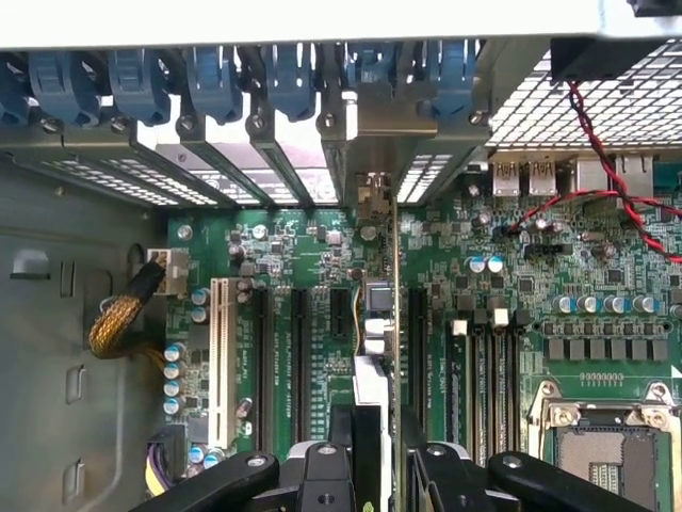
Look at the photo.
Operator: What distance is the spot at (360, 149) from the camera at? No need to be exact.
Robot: The spot at (360, 149) sits about 13 centimetres away.
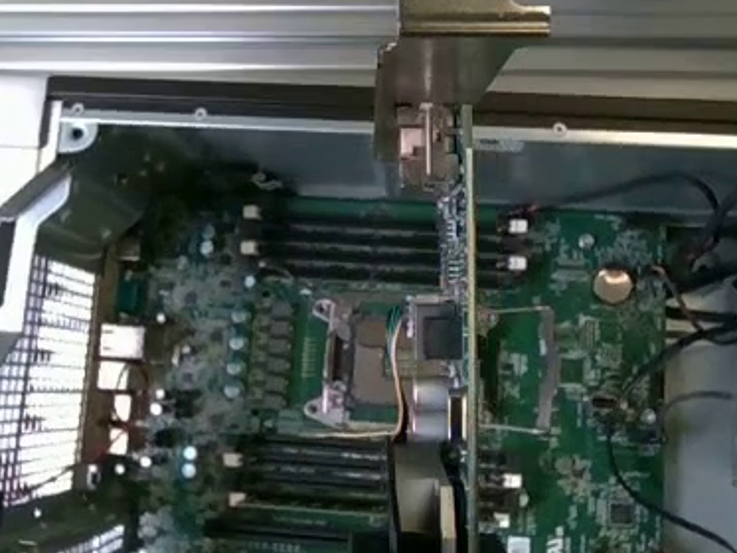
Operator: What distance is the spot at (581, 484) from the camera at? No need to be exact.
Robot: The spot at (581, 484) sits about 42 centimetres away.
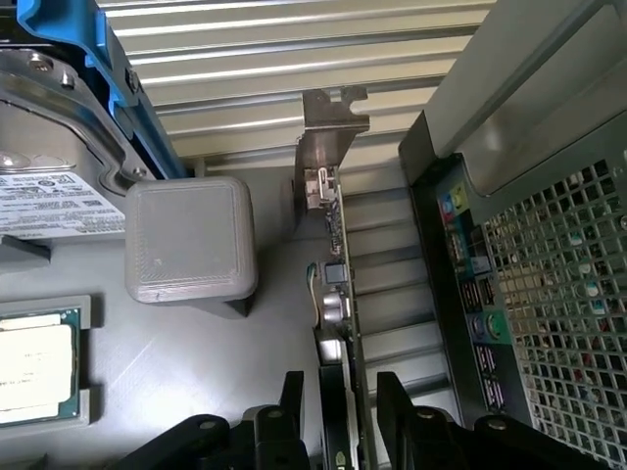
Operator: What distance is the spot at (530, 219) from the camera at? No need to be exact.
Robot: The spot at (530, 219) sits about 16 centimetres away.
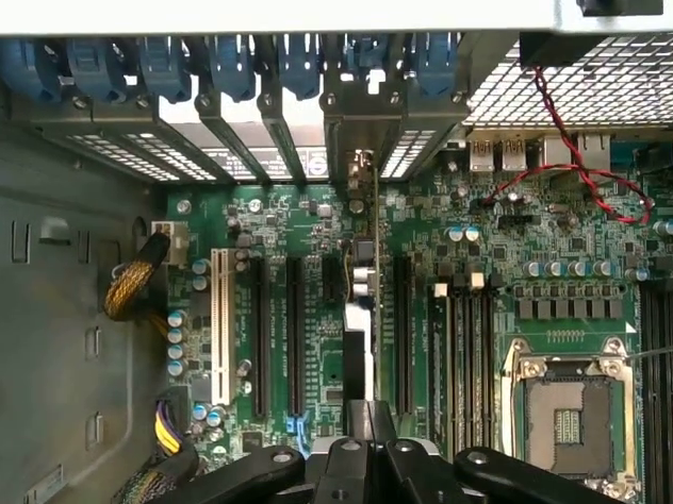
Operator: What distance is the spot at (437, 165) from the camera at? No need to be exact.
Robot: The spot at (437, 165) sits about 24 centimetres away.
